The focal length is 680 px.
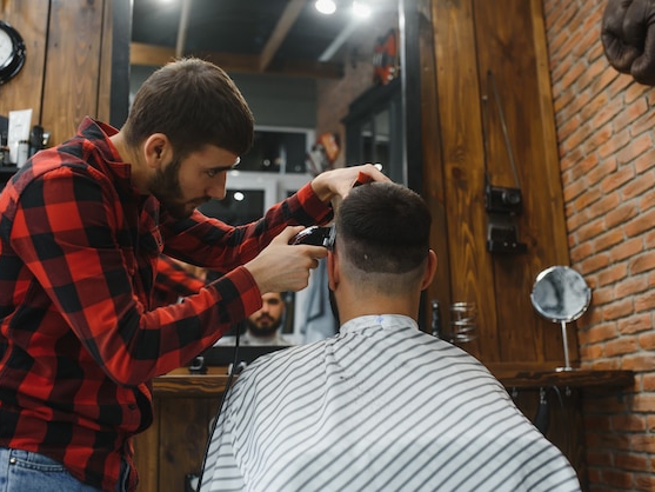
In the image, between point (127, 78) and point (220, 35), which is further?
point (220, 35)

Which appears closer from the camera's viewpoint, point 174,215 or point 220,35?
point 174,215

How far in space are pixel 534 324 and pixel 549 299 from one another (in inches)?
7.4

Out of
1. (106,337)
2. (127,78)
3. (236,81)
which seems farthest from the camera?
(236,81)

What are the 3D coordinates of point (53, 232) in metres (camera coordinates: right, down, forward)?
(-0.46, -0.02, 1.13)

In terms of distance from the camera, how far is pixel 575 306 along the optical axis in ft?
9.92

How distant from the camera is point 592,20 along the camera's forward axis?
10.4 feet

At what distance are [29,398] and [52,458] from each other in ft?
0.37

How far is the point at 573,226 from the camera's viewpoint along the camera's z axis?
3278 mm

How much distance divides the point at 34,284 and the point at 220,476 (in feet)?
1.73

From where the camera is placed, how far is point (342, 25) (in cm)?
371

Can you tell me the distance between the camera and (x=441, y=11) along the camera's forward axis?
3423 millimetres

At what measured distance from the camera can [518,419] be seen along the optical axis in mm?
1322

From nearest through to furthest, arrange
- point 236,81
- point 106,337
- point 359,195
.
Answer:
point 106,337
point 359,195
point 236,81

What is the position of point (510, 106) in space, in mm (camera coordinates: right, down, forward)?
(919, -698, 3420)

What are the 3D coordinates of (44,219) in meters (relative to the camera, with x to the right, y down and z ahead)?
(-0.48, -0.04, 1.14)

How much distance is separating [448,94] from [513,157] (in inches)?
17.3

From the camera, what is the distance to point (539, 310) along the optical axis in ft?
9.92

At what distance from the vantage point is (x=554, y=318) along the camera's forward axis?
9.90ft

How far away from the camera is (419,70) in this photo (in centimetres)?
324

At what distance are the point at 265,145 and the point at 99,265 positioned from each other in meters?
2.56

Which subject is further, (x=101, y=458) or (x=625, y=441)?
(x=625, y=441)

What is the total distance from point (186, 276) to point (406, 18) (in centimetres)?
162
